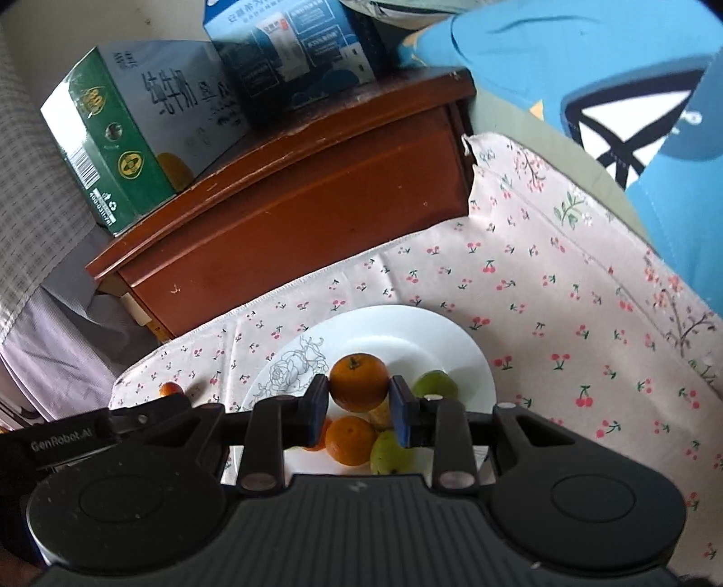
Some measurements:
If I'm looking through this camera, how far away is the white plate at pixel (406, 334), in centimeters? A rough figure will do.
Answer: 28 cm
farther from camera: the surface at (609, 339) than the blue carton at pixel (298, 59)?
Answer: no
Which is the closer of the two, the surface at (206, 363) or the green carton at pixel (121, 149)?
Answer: the green carton at pixel (121, 149)
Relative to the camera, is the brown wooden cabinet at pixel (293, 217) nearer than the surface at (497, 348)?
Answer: no
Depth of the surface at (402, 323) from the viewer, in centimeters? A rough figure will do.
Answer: 28 cm
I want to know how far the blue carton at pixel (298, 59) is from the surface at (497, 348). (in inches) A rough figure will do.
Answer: 19 in
